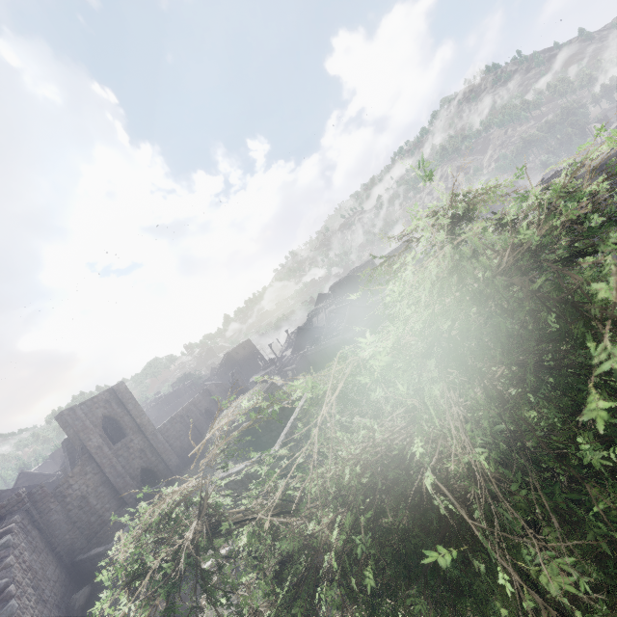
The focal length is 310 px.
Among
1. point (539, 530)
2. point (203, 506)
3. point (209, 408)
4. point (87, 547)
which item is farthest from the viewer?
point (209, 408)

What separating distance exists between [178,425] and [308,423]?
2338 cm

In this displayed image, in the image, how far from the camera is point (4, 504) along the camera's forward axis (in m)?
20.4

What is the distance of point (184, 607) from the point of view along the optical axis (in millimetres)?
15289

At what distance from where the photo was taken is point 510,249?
138 centimetres

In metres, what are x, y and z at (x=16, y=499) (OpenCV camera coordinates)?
(-19.59, 12.85, 20.72)

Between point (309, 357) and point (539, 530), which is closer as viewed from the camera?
point (539, 530)

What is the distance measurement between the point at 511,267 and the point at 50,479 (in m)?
63.5

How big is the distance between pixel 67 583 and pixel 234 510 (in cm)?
2836

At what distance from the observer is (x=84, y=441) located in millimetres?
25812

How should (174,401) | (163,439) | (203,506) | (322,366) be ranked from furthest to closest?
1. (174,401)
2. (322,366)
3. (163,439)
4. (203,506)

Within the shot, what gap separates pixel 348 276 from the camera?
72125 mm

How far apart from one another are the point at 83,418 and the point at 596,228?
34134 mm

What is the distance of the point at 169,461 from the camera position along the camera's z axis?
30.5 m

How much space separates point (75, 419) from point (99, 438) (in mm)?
2515

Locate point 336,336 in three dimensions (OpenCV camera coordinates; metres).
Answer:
(4.09, 4.09, 44.38)

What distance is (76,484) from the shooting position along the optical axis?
2411 centimetres

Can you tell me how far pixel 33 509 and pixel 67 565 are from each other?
14.5 ft

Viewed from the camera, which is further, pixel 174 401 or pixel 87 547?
pixel 174 401

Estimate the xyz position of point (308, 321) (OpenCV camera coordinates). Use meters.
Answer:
(-0.10, 2.79, 66.06)

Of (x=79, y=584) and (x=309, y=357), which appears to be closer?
(x=79, y=584)

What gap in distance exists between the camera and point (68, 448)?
109ft

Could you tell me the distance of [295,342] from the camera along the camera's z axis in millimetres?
52438
